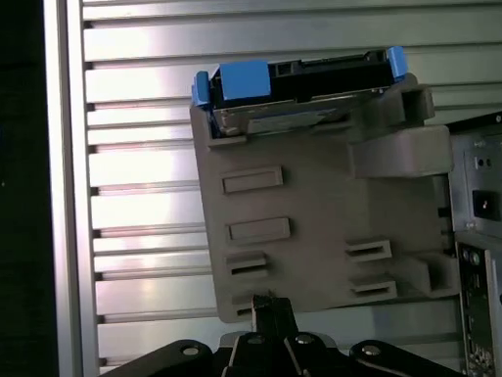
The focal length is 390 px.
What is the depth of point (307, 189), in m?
0.359
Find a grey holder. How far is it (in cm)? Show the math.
Position in the image: (321, 213)
Edges: (204, 217), (432, 184)
Span in the image = √((432 - 204)² + (217 - 184)²) = 230 px
Physical span ≈ 21.6 cm
Depth = focal length · physical span / span in the image = 390 · 21.6 / 230 = 36.6 cm
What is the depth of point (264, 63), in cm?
21.1
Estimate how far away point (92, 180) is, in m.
0.362
